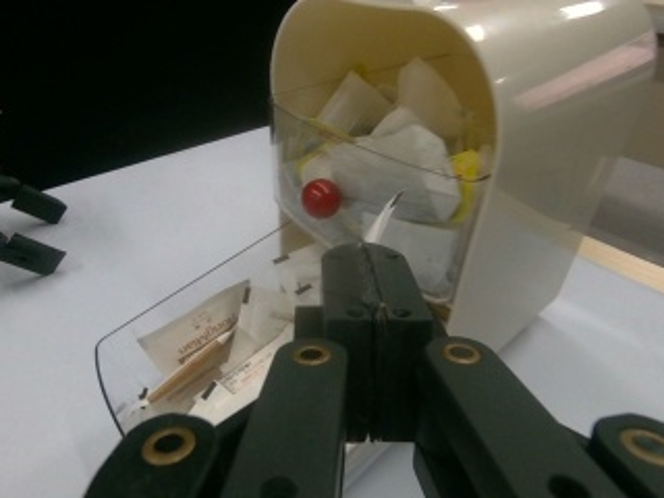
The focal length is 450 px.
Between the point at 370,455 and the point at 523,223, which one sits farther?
the point at 370,455

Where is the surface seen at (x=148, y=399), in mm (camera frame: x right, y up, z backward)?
(-89, -73, -215)

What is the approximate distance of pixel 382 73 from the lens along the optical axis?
0.824 feet

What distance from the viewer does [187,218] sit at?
0.425m

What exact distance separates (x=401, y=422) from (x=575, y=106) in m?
0.155

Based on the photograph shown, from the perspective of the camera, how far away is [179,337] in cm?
24.7

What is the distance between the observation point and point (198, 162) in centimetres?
51.9

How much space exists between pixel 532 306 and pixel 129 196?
0.384 meters

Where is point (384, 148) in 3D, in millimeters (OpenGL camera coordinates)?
(20, 38, -171)

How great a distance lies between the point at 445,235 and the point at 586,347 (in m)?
0.206

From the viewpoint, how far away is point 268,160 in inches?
20.88

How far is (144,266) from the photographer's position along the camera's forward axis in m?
0.366

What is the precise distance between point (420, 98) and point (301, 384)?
0.176 m

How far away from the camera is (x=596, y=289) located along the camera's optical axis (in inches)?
14.44

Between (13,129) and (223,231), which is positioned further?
(13,129)

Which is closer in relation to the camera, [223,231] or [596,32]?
[596,32]

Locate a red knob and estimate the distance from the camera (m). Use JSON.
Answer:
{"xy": [320, 196], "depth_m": 0.188}

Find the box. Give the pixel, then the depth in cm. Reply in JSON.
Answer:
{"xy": [540, 125], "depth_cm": 16.2}

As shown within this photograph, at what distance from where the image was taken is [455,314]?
0.634 feet
